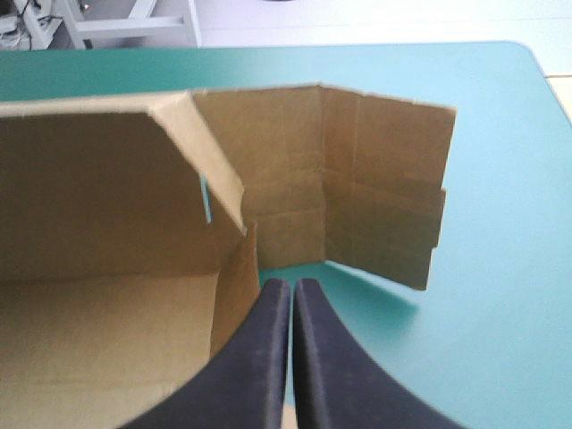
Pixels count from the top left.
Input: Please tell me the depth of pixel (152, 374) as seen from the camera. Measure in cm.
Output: Pixel (152, 374) sits about 36 centimeters away.
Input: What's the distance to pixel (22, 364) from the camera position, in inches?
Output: 15 inches, roughly.
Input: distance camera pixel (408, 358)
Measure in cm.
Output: I'd say 36 centimeters.
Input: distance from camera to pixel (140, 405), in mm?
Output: Pixel (140, 405) sits about 344 millimeters away.
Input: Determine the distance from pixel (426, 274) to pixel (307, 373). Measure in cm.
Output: Around 34 centimeters.
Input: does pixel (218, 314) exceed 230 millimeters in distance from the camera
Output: Yes
